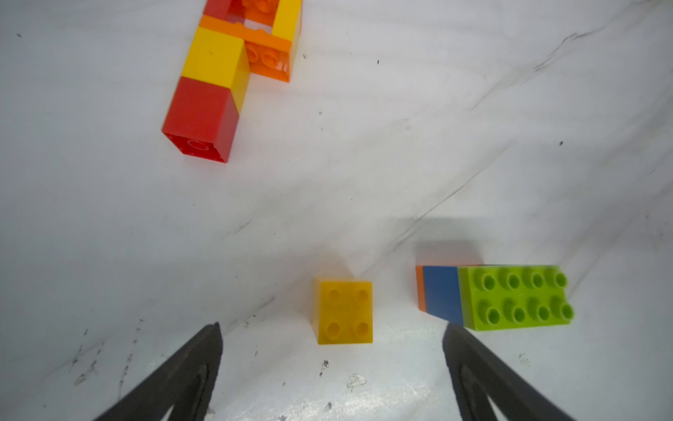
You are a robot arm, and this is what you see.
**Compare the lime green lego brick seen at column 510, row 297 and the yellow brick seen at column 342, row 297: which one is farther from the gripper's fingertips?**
The lime green lego brick

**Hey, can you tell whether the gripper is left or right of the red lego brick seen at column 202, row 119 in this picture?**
Right

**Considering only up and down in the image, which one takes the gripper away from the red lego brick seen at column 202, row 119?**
Down

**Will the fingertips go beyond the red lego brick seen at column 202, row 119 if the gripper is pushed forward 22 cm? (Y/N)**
Y

